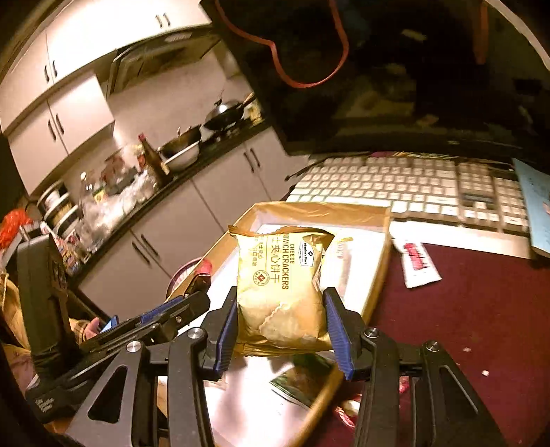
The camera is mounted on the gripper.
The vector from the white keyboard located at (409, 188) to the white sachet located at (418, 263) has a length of 0.122 m.
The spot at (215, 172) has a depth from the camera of 1.061 m.
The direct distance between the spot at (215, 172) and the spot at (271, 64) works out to 0.806 m.
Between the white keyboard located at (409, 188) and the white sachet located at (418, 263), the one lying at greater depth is the white keyboard.
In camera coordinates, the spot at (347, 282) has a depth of 0.211 m.
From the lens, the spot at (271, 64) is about 0.313 m away.
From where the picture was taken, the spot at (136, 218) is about 0.802 m away.
